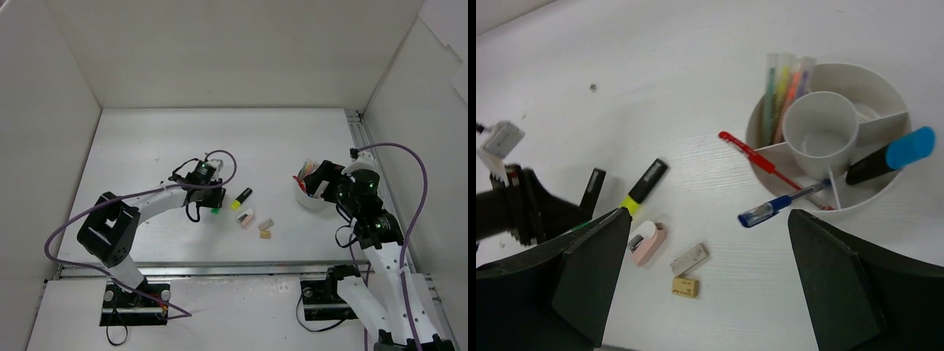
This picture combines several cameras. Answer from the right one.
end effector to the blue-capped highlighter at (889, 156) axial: 8.1 centimeters
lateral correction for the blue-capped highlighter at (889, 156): right
